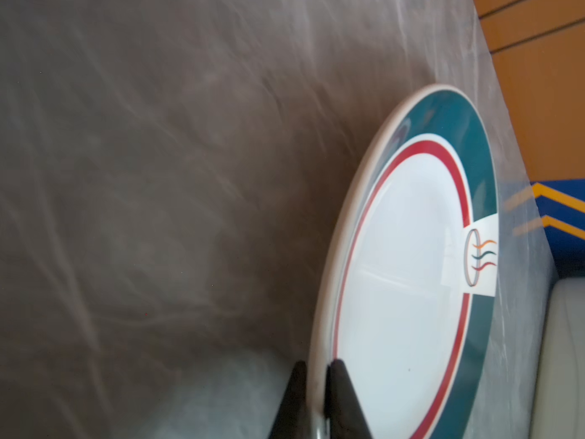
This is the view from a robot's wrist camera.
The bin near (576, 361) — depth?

I'd say 37.1cm.

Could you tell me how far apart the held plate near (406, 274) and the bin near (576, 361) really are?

I'd say 44.0cm.

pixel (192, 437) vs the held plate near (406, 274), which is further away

It would be the held plate near (406, 274).

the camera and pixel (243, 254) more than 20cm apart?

No

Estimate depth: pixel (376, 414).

I'd estimate 14.3cm.

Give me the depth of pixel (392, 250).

Estimated at 14.4cm.

